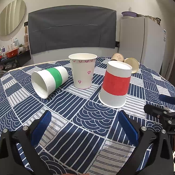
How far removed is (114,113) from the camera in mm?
167

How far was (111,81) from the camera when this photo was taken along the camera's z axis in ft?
0.52

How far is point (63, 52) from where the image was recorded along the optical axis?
0.95m

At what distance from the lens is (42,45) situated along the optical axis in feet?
2.71

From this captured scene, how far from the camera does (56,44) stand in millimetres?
865

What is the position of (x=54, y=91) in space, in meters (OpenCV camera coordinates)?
(-0.094, 0.010, 0.223)

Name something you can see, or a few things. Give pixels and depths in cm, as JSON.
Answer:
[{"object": "upright heart cup", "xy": [82, 70], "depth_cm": 19.8}]

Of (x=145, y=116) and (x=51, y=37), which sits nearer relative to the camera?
(x=145, y=116)

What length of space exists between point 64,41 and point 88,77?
0.89 metres

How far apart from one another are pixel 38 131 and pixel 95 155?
0.09 metres

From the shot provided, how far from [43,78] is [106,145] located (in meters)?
0.18

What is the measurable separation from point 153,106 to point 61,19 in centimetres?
111.2

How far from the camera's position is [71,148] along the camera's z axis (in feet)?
0.34

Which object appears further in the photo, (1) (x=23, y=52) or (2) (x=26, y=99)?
(1) (x=23, y=52)

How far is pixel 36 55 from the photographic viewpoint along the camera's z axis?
87.6 centimetres

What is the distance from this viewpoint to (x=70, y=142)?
0.11m

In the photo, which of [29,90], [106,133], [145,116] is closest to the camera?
[106,133]

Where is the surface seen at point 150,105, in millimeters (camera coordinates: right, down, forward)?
(113, 32, 115)
